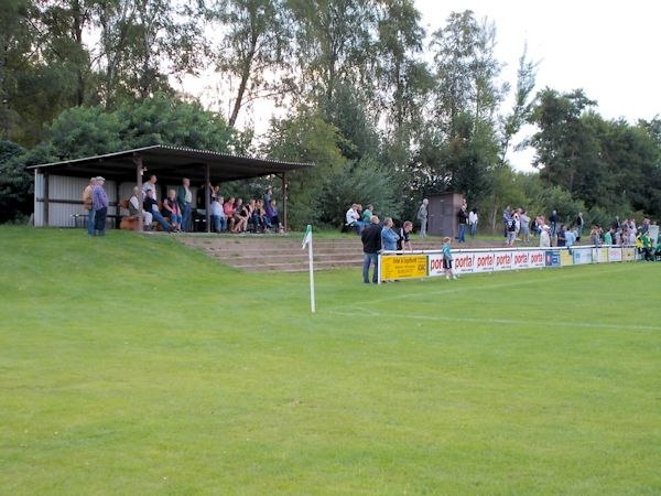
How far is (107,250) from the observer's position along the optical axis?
2148 cm

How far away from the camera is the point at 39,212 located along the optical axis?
26.5m

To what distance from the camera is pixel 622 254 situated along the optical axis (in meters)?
40.1

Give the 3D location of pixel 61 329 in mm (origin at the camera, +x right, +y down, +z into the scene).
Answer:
(-4287, 1289, 11703)

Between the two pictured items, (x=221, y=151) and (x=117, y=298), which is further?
(x=221, y=151)

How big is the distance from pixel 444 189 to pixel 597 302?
3552 cm

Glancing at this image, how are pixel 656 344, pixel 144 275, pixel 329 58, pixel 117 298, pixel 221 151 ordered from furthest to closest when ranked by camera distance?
1. pixel 329 58
2. pixel 221 151
3. pixel 144 275
4. pixel 117 298
5. pixel 656 344

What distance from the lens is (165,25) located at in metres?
40.5

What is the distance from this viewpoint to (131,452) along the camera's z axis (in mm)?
5324

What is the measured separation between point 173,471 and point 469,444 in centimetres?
218

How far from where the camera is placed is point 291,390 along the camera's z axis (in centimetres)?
736

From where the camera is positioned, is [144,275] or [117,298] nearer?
[117,298]

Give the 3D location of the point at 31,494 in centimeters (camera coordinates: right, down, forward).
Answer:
(-184, 151, 452)

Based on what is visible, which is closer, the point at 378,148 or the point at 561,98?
the point at 378,148

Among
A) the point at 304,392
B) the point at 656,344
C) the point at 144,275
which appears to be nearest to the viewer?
the point at 304,392

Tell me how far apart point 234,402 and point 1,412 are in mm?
2013

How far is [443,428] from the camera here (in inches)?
235

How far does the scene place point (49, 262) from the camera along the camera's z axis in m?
19.7

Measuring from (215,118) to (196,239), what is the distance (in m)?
13.5

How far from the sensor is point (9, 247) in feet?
67.7

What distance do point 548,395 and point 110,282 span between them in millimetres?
14008

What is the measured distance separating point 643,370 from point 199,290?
40.1 feet

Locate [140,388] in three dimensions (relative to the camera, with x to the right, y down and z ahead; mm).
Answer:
(-1916, 1416, 7414)
